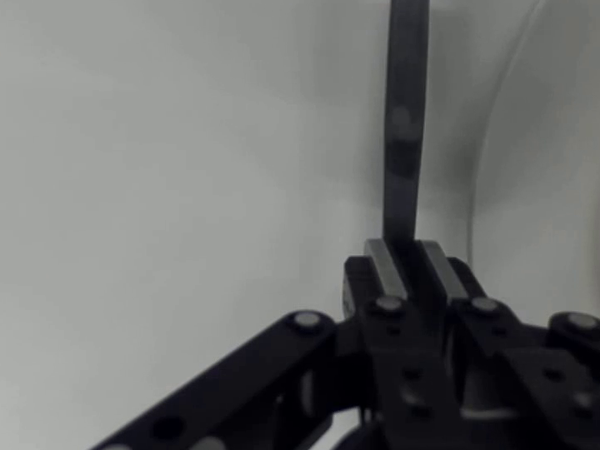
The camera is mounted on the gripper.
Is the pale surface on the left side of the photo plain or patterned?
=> Plain
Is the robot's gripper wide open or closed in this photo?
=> The gripper is closed or nearly closed.
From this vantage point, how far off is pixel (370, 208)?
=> The depth is 7.6 inches.
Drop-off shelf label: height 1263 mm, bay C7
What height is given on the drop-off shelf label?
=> 1263 mm
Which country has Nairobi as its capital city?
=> Kenya
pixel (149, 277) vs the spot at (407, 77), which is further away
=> Farther: pixel (149, 277)
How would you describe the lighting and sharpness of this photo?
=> The photo is dim and somewhat blurry.
